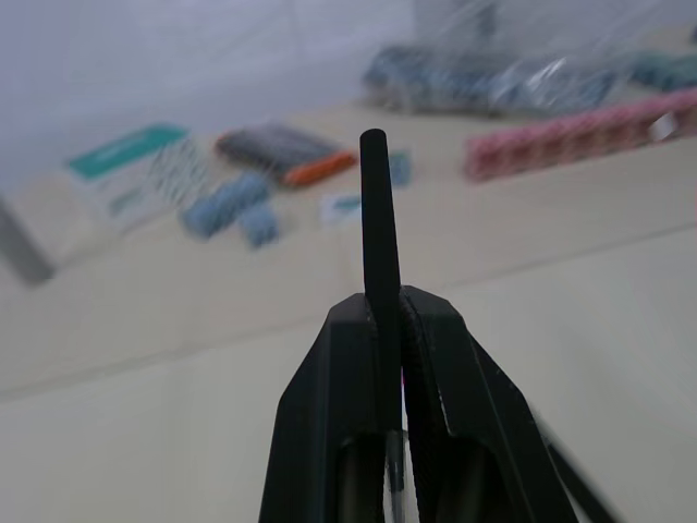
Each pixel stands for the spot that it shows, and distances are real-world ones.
**Distance, the point at (433, 92) to the point at (349, 319)? Round it.**
0.40 metres

**Could you work out the distance between the point at (132, 368) and the point at (379, 499)? Round it.**
0.20 metres

**i need the depth for the point at (198, 218)
Round it.**
0.33 metres

**From where this photo was taken, how far away is the point at (171, 354)? Round it.**
0.22 metres

**Would you say the point at (266, 338) or the point at (379, 499) is farther from the camera?**
The point at (266, 338)

